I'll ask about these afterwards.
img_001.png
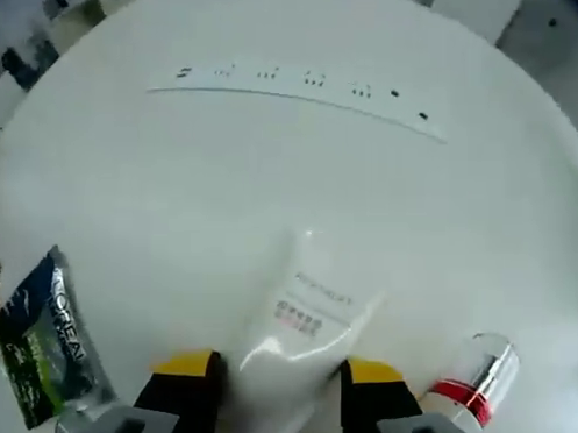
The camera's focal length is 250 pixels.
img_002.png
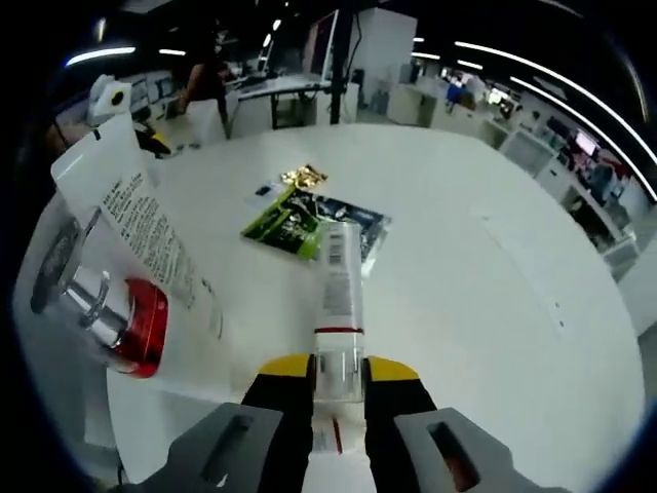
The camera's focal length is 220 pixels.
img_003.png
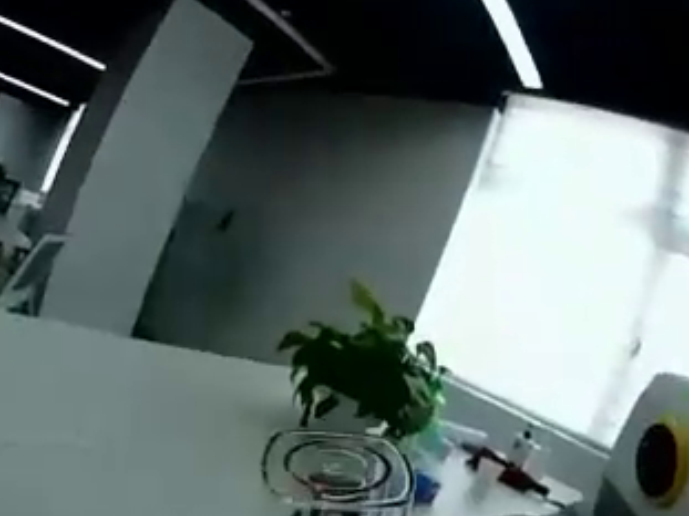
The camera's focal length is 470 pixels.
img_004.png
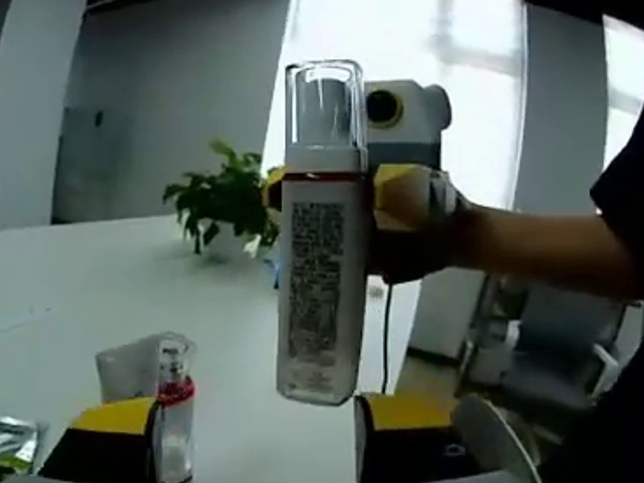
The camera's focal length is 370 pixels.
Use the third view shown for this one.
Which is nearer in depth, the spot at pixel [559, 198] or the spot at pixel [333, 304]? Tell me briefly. The spot at pixel [559, 198] is closer to the camera.
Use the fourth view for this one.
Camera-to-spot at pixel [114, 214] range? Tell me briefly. The camera is 120.5 inches from the spot at pixel [114, 214].
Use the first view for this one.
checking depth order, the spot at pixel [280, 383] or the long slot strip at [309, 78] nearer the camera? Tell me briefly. Pretty sure it's the spot at pixel [280, 383].
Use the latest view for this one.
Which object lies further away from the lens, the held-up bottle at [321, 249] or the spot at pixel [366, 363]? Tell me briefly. That's the spot at pixel [366, 363].
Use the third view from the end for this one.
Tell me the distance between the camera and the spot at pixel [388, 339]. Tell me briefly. 7.1 inches or so.
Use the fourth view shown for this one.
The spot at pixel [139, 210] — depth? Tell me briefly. Maybe 117.3 inches.
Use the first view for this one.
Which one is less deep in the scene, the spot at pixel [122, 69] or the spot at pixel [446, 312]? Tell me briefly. The spot at pixel [446, 312] is the nearer one.
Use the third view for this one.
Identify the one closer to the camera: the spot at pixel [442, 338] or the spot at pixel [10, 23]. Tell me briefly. Pretty sure it's the spot at pixel [442, 338].
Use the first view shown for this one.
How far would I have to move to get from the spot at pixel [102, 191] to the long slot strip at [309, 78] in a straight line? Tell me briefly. Just about 8.0 inches.
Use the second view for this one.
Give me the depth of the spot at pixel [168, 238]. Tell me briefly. It's 3.5 inches away.
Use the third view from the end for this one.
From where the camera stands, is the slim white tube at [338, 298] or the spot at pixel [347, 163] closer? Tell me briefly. The slim white tube at [338, 298], I think.
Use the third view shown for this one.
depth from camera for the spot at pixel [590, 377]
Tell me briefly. 81.8 inches, roughly.
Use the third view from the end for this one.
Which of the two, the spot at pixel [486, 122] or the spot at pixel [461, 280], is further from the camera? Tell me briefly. The spot at pixel [486, 122] is further away.
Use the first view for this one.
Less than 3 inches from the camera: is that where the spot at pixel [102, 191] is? no
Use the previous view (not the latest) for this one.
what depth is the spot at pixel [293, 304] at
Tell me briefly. Close to 123.5 inches.
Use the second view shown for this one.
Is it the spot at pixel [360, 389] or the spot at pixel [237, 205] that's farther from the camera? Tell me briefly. My answer is the spot at pixel [237, 205].
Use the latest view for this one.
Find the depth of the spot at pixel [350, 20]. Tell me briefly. Around 93.0 inches.
